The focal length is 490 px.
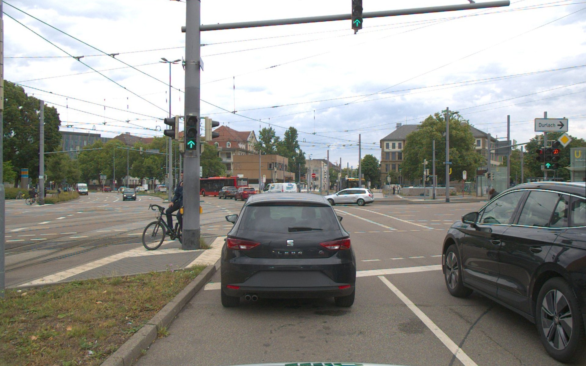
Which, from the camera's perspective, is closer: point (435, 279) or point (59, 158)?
point (435, 279)

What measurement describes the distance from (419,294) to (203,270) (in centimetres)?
363

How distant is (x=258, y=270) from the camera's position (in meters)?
5.62

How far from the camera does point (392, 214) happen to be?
2921 cm

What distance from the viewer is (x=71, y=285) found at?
24.0 ft

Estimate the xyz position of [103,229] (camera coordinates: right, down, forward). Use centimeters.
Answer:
(-783, 188, 1983)

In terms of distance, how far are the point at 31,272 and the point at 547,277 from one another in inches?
340

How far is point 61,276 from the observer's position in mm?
8580

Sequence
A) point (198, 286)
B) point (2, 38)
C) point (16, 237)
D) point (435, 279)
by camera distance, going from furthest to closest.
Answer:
point (16, 237) > point (435, 279) > point (198, 286) > point (2, 38)

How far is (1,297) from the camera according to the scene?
20.9ft

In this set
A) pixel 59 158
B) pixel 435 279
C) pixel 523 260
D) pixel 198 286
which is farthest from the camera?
pixel 59 158

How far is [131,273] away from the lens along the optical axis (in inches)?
351

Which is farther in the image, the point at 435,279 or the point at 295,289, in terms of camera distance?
the point at 435,279

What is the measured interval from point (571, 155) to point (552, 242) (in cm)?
3700

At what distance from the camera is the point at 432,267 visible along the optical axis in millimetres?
9920

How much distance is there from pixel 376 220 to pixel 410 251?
39.8ft

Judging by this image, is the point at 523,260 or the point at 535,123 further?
the point at 535,123

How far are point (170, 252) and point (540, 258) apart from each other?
8.82 m

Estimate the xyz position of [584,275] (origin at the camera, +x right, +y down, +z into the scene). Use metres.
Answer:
(2.42, 0.77, 4.16)

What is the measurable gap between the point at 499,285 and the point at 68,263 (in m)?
8.53

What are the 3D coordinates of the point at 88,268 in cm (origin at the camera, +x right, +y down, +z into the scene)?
(-407, 164, 960)

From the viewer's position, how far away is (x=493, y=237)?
606 centimetres

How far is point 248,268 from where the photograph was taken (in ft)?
18.4
